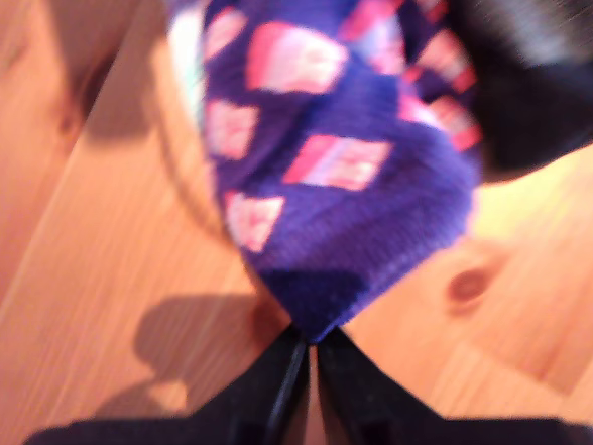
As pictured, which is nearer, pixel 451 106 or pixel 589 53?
pixel 589 53

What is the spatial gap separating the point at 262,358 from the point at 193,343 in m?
0.111

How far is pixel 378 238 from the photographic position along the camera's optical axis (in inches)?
4.15

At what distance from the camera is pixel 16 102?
0.213 m

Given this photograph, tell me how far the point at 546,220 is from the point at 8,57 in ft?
0.800

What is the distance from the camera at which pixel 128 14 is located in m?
0.202

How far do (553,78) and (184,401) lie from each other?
19.1cm

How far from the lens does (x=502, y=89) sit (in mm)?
149

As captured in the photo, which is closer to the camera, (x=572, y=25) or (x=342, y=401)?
(x=342, y=401)

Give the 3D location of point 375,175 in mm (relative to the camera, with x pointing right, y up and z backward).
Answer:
(19, 11, -107)

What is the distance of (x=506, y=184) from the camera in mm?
181

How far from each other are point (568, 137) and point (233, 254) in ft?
0.439

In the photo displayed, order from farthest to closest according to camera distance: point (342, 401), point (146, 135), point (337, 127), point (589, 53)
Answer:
point (146, 135)
point (589, 53)
point (337, 127)
point (342, 401)

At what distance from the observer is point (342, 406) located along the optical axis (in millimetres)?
86

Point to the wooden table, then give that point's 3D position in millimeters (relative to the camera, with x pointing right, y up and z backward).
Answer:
[79,234], at (-99, -6, -211)

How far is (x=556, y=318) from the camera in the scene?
0.180 meters

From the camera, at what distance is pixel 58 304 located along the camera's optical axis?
21.4 cm

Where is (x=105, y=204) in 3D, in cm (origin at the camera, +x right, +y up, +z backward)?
(-8.6, 0.8, -20.8)
